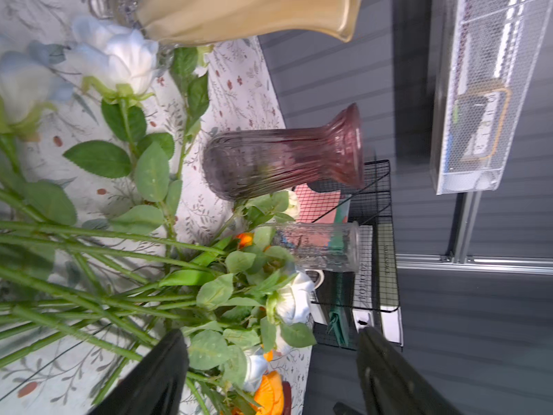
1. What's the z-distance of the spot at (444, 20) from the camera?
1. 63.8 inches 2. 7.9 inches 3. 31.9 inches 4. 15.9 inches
4.
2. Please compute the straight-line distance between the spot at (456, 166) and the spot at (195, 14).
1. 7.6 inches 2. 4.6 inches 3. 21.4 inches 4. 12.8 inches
3.
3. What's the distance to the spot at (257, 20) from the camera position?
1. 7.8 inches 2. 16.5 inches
1.
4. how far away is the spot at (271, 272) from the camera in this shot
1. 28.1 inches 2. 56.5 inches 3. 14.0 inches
3.
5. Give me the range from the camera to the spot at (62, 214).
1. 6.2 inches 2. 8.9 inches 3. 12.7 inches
1.
